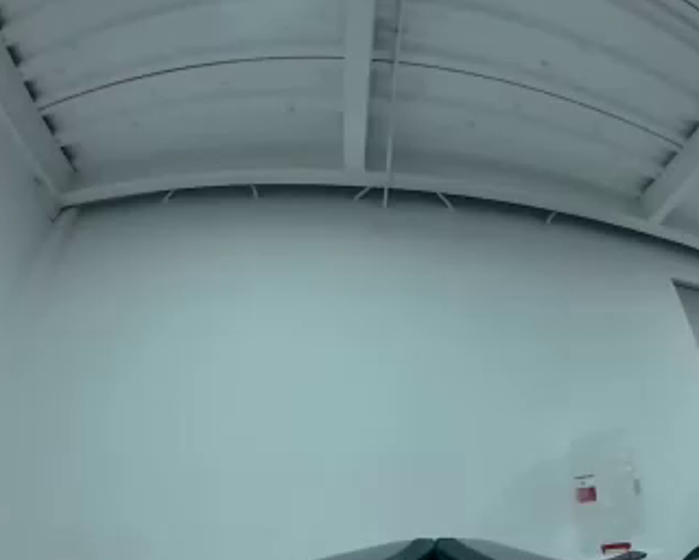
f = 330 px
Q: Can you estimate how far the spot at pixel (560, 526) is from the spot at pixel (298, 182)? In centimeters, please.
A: 200.8 centimeters
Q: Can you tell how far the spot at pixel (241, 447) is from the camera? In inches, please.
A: 43.9 inches
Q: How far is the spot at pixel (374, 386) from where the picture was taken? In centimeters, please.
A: 123.8 centimeters
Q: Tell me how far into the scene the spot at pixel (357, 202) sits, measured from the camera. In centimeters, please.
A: 189.2 centimeters
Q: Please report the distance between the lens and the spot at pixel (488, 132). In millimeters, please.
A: 1636 millimeters
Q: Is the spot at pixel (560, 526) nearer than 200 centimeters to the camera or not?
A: yes
